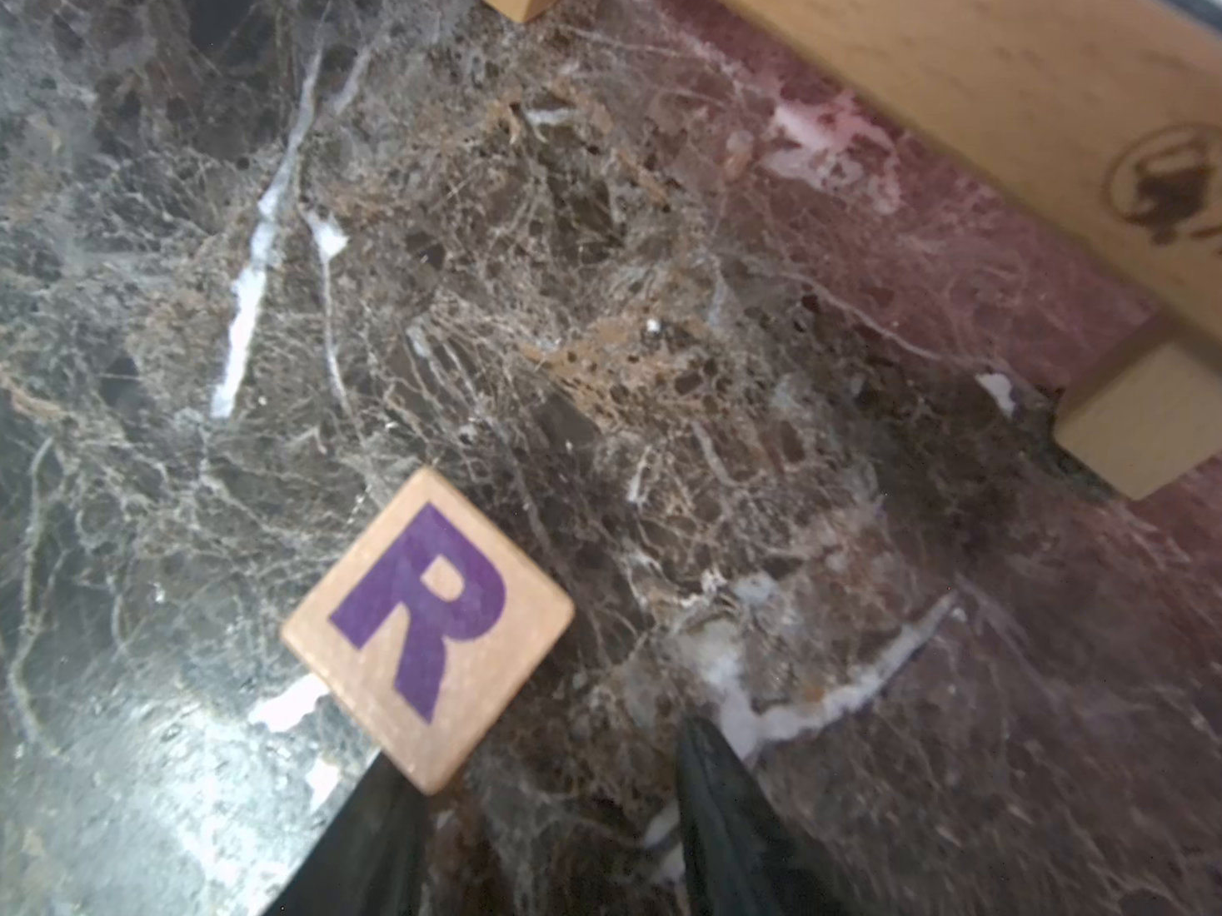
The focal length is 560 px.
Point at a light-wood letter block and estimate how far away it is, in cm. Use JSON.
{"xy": [433, 619], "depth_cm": 7.5}
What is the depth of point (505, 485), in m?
0.109
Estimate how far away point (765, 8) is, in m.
0.076
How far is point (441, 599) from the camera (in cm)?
7.6
